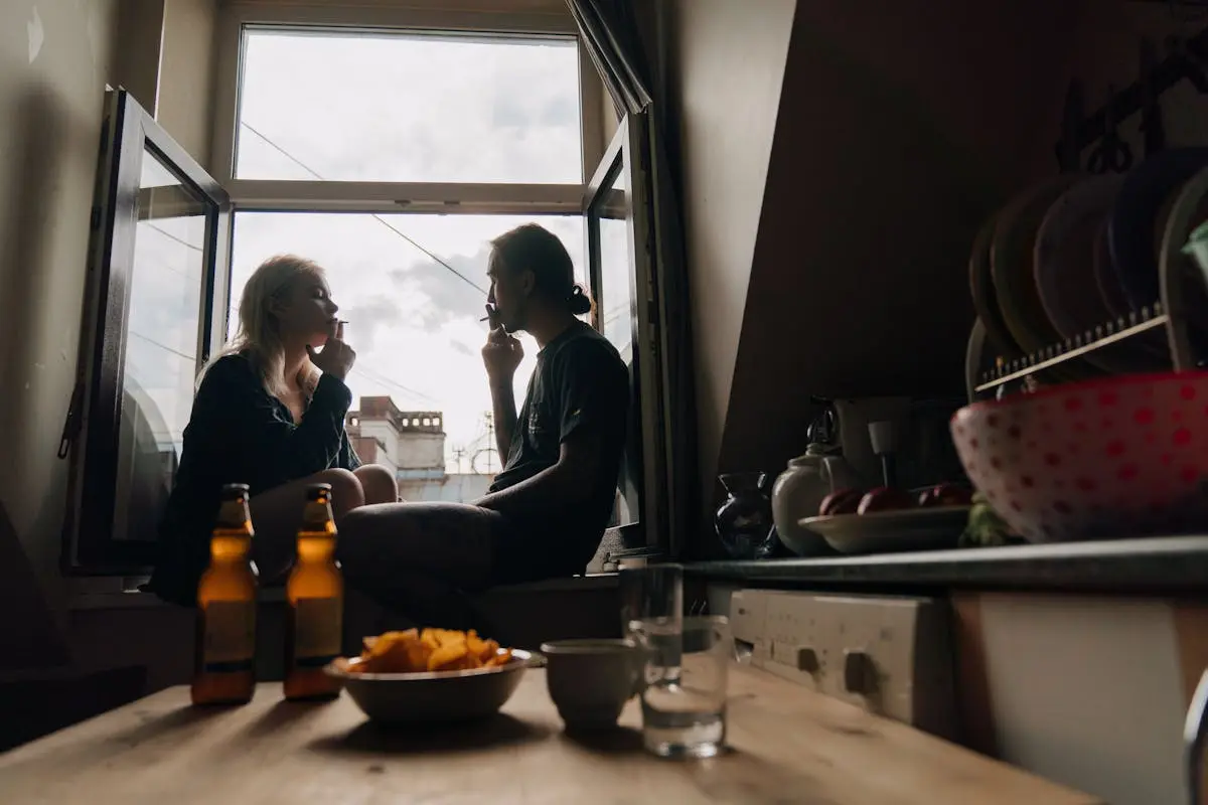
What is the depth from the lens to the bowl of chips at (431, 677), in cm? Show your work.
Opposite edges: (331, 663), (538, 663)
True size across the view ≈ 18.7 cm
Size in the image = 538 - 331 = 207 px
Focal length ≈ 870 px
Depth = focal length × true size / size in the image = 870 × 18.7 / 207 = 78.6 cm
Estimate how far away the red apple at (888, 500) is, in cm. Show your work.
Opposite edges: (856, 508), (913, 501)
True size across the view ≈ 7.1 cm
Size in the image = √((913 - 856)² + (508 - 501)²) = 57 px
Depth = focal length × true size / size in the image = 870 × 7.1 / 57 = 108.4 cm
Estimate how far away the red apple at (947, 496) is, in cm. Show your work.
Opposite edges: (915, 496), (972, 493)
True size across the view ≈ 6.8 cm
Size in the image = √((972 - 915)² + (496 - 493)²) = 57 px
Depth = focal length × true size / size in the image = 870 × 6.8 / 57 = 103.8 cm
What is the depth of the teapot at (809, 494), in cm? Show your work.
Opposite edges: (812, 443), (812, 556)
True size across the view ≈ 18.4 cm
Size in the image = 556 - 443 = 113 px
Depth = focal length × true size / size in the image = 870 × 18.4 / 113 = 141.7 cm
